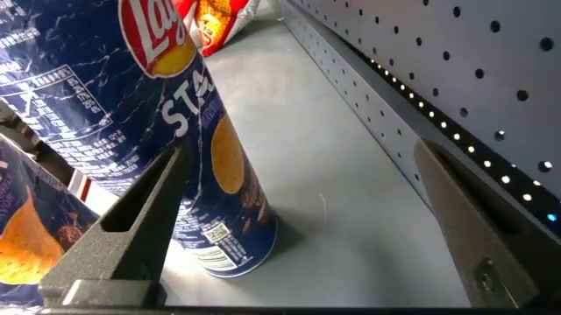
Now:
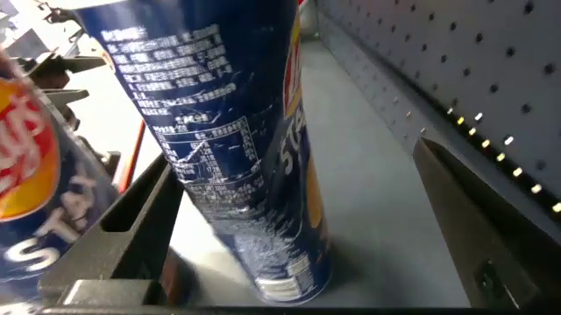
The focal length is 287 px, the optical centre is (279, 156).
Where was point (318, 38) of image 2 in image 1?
[282, 22]
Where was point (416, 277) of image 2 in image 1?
[360, 239]
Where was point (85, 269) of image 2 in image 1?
on the gripper
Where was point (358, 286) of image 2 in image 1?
[304, 252]
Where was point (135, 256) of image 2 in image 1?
on the gripper
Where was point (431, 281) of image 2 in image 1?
[375, 240]
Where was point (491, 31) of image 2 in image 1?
out of view
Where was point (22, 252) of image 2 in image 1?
out of view
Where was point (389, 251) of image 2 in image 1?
[336, 216]
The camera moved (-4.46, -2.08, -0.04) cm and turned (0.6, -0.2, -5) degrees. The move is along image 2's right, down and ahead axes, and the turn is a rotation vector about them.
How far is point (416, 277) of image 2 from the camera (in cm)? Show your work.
In image 1: (360, 239)
Lens distortion: small
Without the rotation = (360, 239) rotated by (-0.6, 0.2, 5) degrees = (354, 249)
Parallax in x = 354 − 416 = -62 px
Pixels from centre = 354 − 279 = 75 px
Depth = (focal length × move right − pixels from centre × move ahead) / parallax = (287 × (-4.46) − 75 × (-0.04)) / (-62) = (-1280.02 − (-3)) / (-62) = -1277.02 / (-62) = 20.6 cm
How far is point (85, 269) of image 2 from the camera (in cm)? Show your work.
In image 1: it moves with the camera, so can't triangulate
Depth by eye ≈ 6.7 cm
